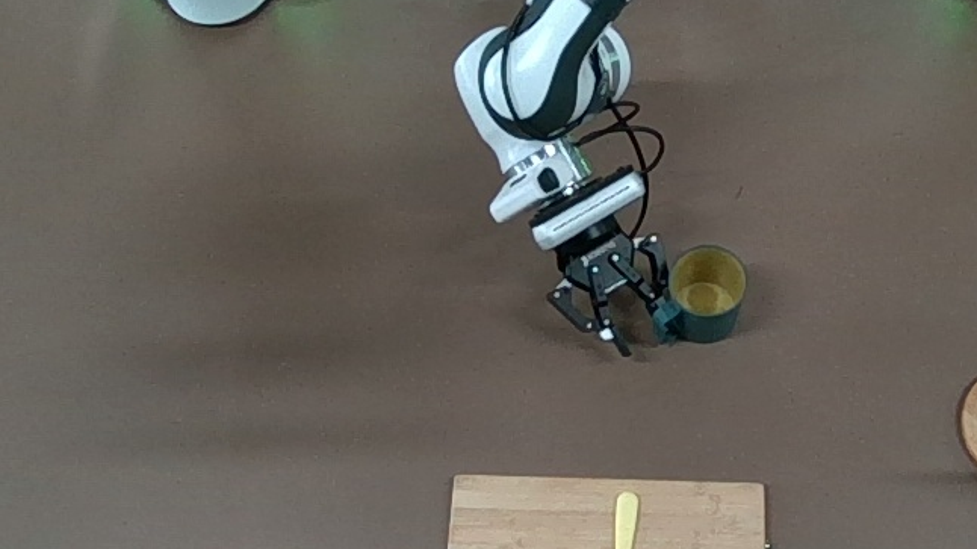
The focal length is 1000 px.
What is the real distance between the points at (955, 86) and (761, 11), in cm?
26.2
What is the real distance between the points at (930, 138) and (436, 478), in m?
0.713
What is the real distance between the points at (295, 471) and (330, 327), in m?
0.168
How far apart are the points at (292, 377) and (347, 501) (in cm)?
15.9
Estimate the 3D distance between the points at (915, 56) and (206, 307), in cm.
91.8
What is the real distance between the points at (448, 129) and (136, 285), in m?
0.409
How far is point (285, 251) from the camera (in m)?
1.181
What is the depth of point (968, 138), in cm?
121.5
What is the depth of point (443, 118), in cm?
123.9
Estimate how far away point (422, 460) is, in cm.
108.7
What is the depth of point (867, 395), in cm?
110.5
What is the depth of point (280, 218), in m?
1.196
